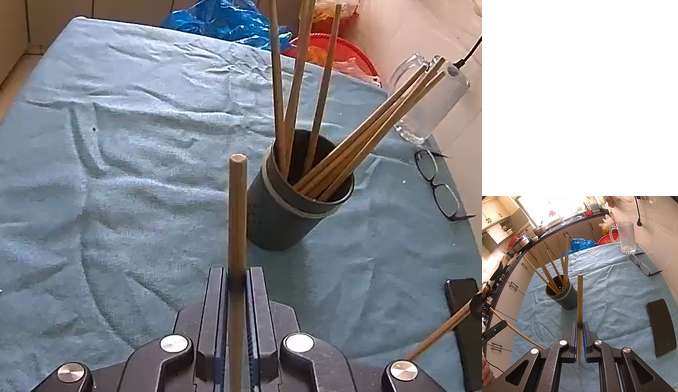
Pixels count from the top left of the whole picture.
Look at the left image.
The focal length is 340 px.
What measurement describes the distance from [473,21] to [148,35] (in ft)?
2.400

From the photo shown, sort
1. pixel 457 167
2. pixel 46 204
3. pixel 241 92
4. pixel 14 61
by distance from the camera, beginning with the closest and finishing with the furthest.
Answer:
1. pixel 46 204
2. pixel 241 92
3. pixel 457 167
4. pixel 14 61

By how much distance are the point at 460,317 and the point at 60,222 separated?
34.5 centimetres

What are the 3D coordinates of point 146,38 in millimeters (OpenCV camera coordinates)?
(-152, -253, 484)

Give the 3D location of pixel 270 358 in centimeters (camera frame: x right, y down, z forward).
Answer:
(0.7, 3.9, 7.4)

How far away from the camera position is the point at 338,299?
0.330m

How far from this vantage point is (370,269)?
0.363 metres

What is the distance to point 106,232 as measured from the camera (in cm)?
29.6

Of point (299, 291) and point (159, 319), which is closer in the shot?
point (159, 319)

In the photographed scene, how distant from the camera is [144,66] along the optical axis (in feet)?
1.460

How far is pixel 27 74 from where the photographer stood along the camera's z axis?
1307 mm

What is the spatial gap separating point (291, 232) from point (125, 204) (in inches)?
6.40

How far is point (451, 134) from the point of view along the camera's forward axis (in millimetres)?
674

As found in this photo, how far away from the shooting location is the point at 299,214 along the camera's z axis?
0.906 ft

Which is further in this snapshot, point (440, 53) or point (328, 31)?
point (328, 31)

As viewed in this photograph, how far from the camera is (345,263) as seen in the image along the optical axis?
357mm

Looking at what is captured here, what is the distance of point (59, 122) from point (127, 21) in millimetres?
1241
